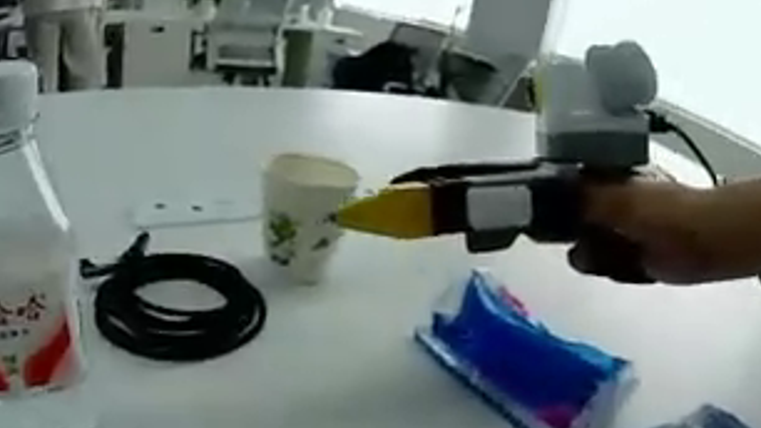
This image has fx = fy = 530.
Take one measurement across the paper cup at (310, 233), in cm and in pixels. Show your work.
Actual size ≈ 9.7 cm
Opposite edges: (310, 155), (310, 282)
Size in pixels = 282 - 155 = 127 px
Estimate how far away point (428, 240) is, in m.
0.491
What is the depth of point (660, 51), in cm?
195.9
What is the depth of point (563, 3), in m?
2.330
